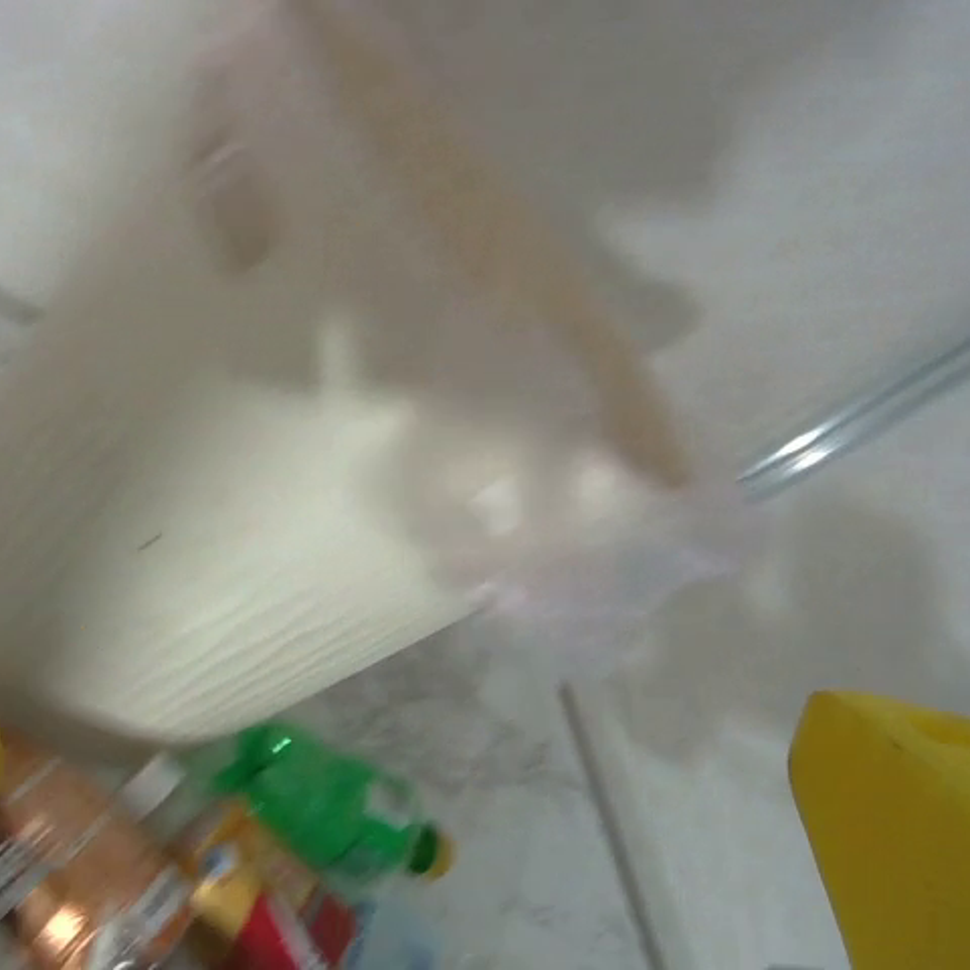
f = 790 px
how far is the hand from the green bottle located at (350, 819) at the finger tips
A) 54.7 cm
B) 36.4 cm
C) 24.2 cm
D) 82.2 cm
B
